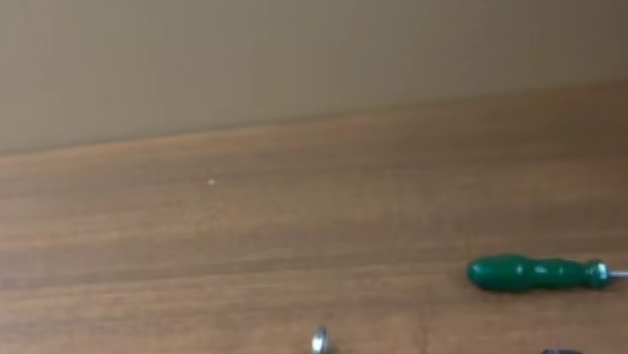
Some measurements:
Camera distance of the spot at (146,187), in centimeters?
roughly 54 centimeters

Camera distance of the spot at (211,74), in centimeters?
roughly 61 centimeters

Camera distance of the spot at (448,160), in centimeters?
roughly 54 centimeters

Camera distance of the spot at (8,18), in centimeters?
roughly 56 centimeters

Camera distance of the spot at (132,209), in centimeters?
roughly 51 centimeters

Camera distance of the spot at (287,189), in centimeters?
roughly 52 centimeters

